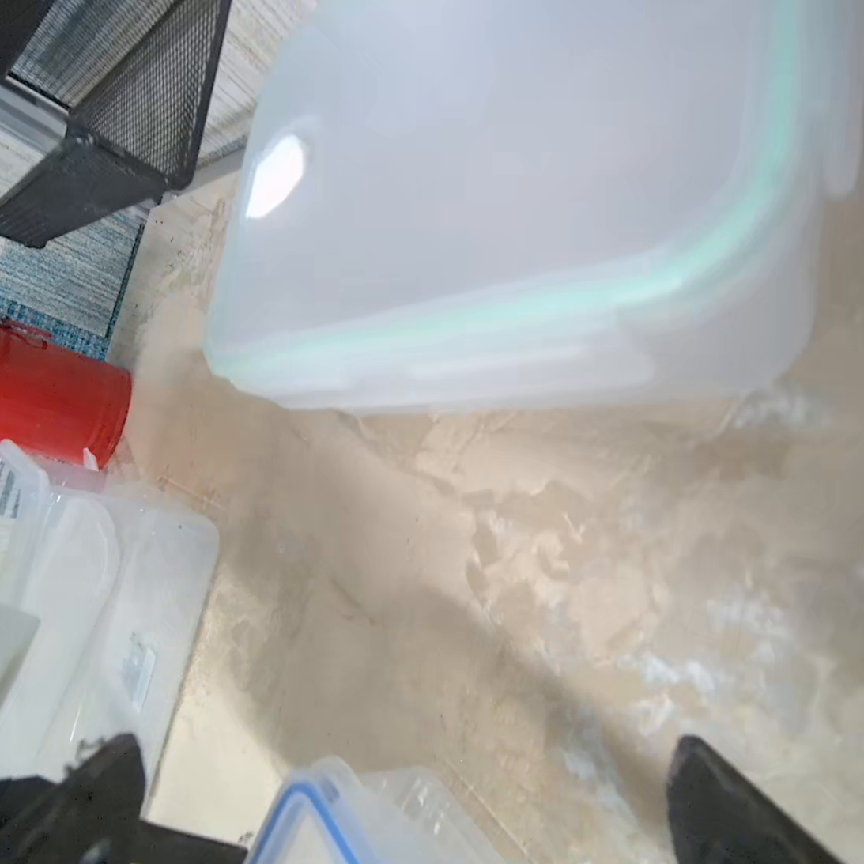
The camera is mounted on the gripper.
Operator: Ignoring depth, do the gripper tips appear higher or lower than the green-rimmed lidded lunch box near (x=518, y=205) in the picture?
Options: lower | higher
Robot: lower
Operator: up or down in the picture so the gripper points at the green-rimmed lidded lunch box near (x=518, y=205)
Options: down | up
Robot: up
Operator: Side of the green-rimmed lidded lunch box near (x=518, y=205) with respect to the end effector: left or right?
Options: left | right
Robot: right
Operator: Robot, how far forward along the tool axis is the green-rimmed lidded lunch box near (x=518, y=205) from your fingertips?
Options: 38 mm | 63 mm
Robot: 63 mm
